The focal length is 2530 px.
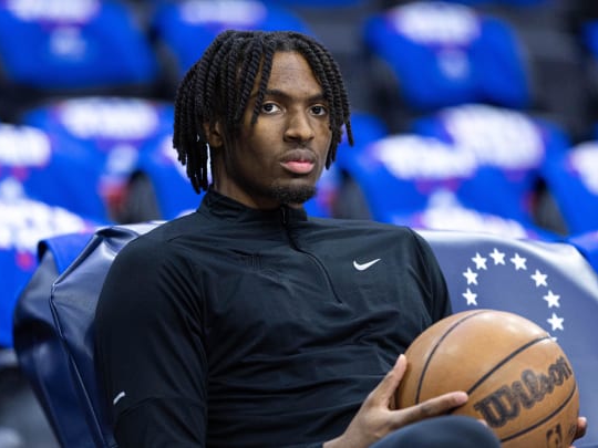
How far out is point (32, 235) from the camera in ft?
19.2

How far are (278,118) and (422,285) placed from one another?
0.44 metres

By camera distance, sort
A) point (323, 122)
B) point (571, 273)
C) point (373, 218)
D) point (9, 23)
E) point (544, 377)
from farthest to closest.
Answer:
point (9, 23) > point (373, 218) > point (571, 273) > point (323, 122) > point (544, 377)

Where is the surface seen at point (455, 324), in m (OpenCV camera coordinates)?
(0.22, 0.14, 3.61)

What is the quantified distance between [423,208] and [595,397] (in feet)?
10.3

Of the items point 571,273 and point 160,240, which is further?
point 571,273

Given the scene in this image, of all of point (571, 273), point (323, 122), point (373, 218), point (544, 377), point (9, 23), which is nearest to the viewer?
point (544, 377)

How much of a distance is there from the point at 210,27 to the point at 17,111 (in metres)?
0.90

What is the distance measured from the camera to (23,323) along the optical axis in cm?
443

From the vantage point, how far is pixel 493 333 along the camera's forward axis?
11.7 ft

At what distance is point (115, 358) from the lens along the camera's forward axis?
3677mm

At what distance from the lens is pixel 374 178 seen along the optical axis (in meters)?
7.45

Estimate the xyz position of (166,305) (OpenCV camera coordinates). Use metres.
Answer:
(-0.19, 0.12, 3.72)

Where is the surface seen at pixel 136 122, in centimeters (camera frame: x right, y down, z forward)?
(-54, -34, 840)

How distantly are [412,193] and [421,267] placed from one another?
326 centimetres

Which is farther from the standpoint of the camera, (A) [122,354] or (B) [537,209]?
(B) [537,209]

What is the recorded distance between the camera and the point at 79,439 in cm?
420

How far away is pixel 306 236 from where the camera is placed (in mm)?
4262

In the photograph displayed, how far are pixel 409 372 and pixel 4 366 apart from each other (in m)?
1.96

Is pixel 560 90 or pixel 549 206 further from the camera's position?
pixel 560 90

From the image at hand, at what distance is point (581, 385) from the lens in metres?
4.56

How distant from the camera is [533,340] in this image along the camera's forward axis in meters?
3.57

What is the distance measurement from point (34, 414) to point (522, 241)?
107cm
